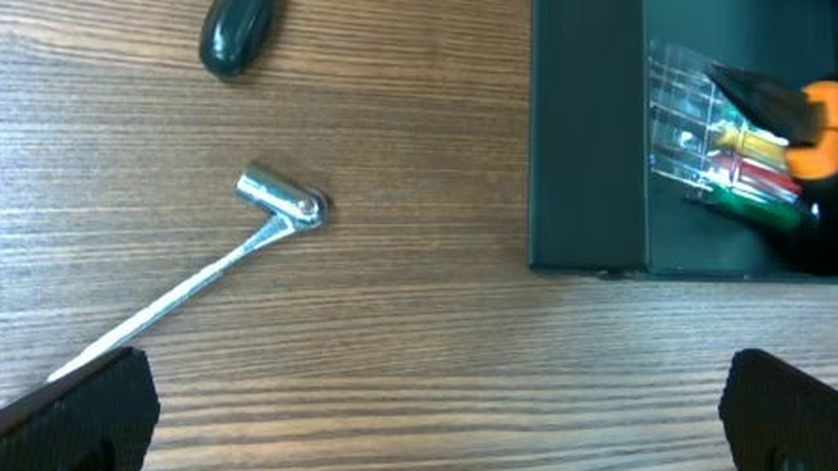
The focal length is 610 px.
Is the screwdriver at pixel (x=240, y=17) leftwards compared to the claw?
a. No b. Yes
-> b
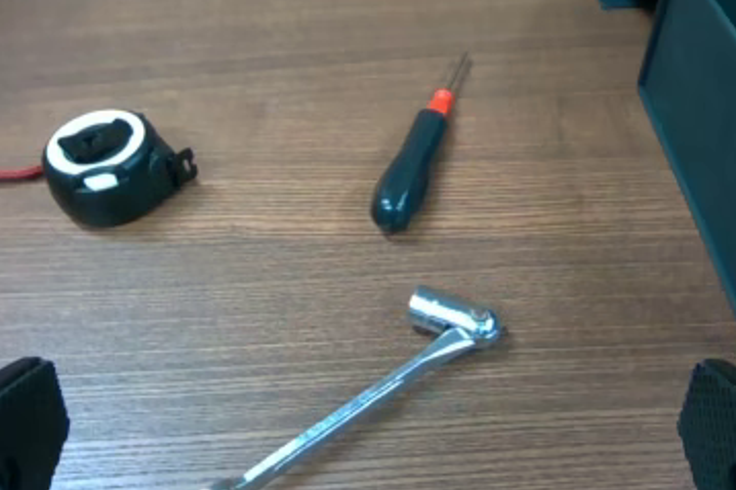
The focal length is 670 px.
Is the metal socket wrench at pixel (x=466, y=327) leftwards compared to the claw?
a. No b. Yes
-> a
